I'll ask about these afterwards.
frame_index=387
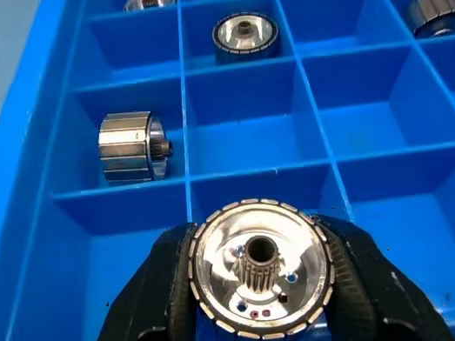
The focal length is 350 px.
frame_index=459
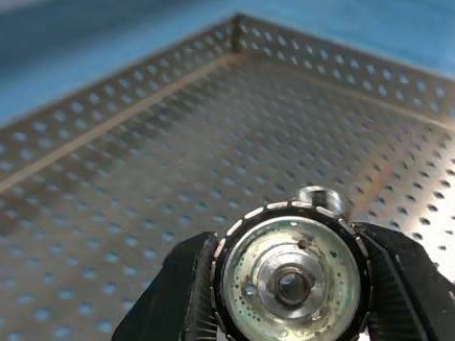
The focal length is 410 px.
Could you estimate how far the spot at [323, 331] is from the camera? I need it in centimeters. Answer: roughly 8.5 cm
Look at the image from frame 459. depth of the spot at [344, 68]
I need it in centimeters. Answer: roughly 35.8 cm
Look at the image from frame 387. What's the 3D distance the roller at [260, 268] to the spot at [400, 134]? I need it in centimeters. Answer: roughly 11.3 cm
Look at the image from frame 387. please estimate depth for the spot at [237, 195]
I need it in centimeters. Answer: roughly 12.7 cm
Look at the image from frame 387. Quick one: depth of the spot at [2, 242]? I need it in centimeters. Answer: roughly 9.3 cm
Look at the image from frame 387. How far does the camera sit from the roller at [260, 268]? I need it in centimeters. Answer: roughly 8.4 cm
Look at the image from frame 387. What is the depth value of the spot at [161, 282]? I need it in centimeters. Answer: roughly 7.3 cm
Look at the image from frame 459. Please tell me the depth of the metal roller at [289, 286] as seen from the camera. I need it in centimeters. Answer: roughly 8.8 cm
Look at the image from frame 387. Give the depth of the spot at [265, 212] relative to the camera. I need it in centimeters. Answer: roughly 10.0 cm
